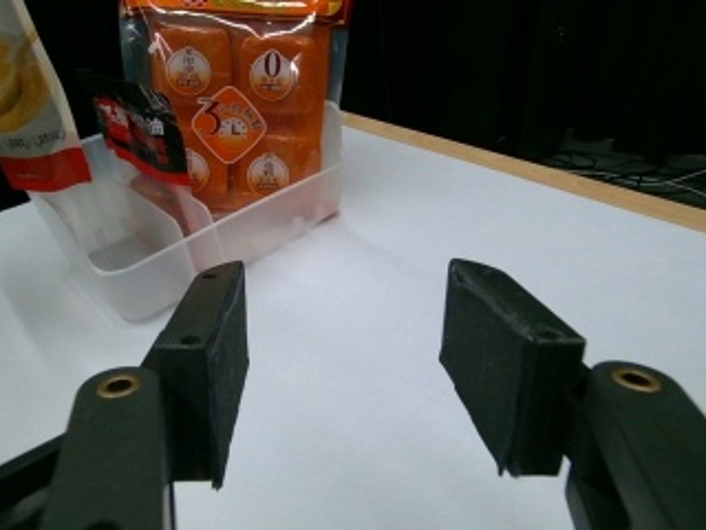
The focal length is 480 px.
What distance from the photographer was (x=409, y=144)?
550 mm

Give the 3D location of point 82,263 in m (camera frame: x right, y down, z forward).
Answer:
(-0.187, -0.001, 0.314)

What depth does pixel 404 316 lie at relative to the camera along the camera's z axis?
1.057 feet

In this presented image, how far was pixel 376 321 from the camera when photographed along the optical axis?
319 millimetres

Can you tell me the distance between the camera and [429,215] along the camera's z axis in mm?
424

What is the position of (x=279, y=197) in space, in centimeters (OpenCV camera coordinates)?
(-5.7, -5.1, 36.2)

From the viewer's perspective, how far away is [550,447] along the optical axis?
0.255ft

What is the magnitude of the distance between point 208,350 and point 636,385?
0.060 m

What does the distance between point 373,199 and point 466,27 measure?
1331 mm

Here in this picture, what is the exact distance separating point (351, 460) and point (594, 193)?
35.4cm

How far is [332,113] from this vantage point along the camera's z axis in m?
0.398

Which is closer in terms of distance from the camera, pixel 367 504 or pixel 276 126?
pixel 367 504

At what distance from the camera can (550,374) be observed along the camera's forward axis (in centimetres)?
7.4

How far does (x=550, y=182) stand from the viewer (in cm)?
47.8

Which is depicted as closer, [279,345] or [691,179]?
[279,345]

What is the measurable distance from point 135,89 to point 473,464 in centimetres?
29.3

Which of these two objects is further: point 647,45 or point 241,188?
point 647,45

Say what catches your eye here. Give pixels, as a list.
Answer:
- clear plastic tray (204, 248)
